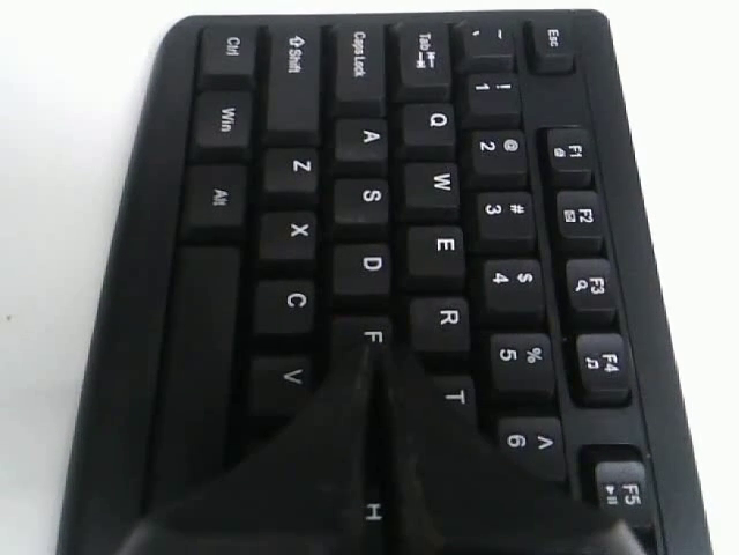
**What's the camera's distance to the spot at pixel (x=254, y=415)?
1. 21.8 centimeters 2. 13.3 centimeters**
2.

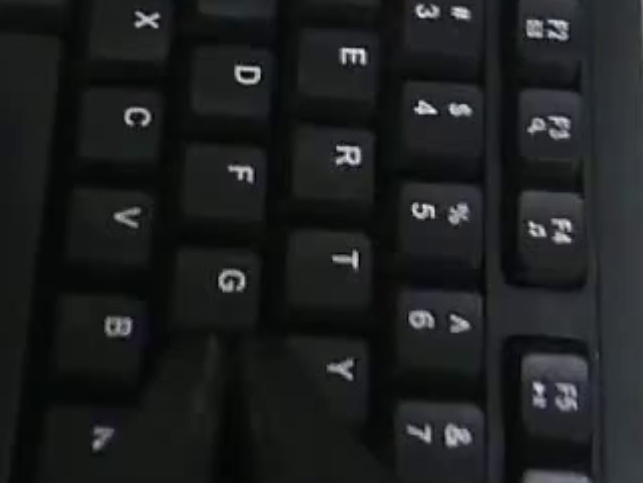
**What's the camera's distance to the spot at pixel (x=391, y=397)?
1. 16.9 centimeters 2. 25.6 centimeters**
1.

